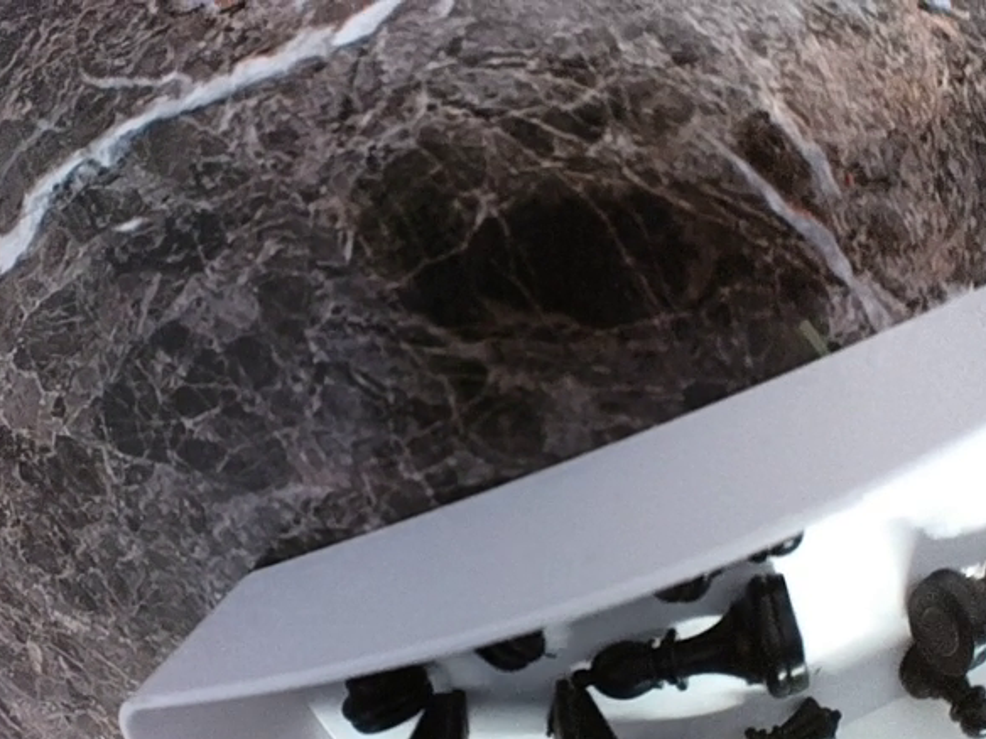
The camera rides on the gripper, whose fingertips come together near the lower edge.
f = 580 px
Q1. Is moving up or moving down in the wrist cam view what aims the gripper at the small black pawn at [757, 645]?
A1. Up.

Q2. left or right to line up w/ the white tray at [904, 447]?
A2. Right.

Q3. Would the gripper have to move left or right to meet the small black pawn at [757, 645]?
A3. Right.

